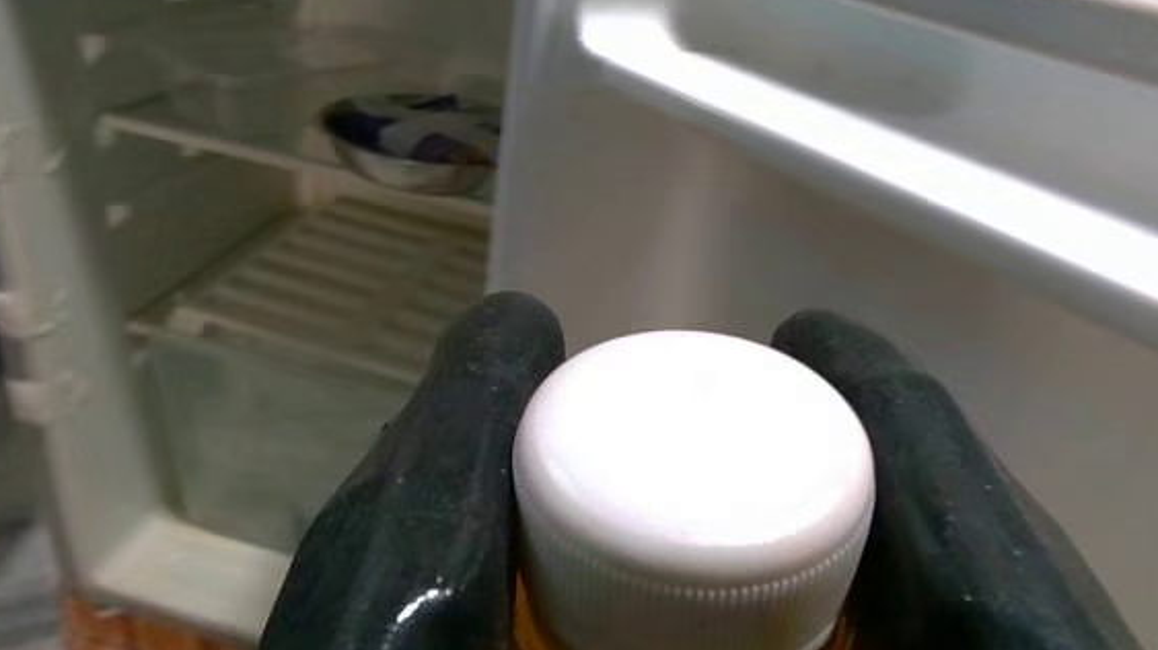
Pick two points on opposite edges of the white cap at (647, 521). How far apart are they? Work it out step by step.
True span ~ 2.6 cm
Opposite edges: (523, 521), (869, 521)
Apparent span = 869 - 523 = 346 px
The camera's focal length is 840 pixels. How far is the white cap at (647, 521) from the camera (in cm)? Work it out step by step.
Distance from the camera = focal length * true span / apparent span = 840 * 2.6 / 346 = 6.3 cm
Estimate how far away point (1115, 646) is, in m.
0.056
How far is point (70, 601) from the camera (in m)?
0.788
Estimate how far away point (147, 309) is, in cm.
70.0
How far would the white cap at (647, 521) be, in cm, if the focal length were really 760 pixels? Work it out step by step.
Distance from the camera = focal length * true span / apparent span = 760 * 2.6 / 346 = 5.7 cm
